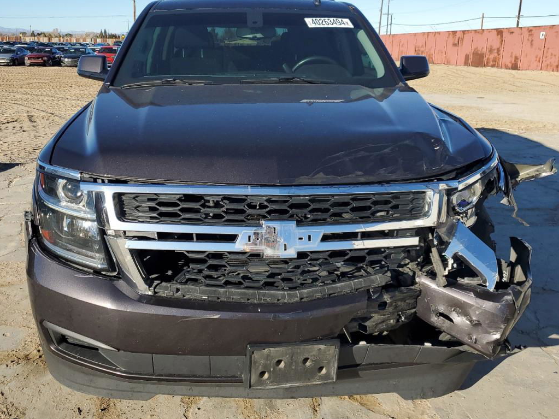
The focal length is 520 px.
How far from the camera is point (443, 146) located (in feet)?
6.90

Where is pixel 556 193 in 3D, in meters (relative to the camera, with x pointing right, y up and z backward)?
(2.93, 0.17, -5.62)

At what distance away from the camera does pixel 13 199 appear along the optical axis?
5130mm

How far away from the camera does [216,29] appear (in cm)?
333

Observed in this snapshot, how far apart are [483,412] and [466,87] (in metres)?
20.3

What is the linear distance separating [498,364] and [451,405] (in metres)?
0.47

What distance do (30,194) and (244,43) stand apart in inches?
128

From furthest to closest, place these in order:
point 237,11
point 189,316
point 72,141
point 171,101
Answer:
point 237,11 → point 171,101 → point 72,141 → point 189,316

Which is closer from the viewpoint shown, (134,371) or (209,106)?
(134,371)

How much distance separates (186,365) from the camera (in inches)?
73.3

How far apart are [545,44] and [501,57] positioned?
4.22 metres

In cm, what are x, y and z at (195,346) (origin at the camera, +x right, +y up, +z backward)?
(-29, -47, -181)

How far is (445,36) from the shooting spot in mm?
42392

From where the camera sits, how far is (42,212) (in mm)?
2004

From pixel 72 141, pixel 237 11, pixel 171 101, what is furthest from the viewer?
pixel 237 11

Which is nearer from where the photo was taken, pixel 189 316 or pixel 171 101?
pixel 189 316

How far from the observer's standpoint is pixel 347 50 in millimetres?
3444

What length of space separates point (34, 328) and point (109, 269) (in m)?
1.45

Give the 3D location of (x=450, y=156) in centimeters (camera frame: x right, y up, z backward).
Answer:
(67, 21, -207)

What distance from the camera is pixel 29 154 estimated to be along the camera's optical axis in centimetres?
720

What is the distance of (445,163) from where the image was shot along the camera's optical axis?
2019 millimetres

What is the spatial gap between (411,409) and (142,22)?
9.27ft

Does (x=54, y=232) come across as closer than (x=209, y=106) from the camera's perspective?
Yes
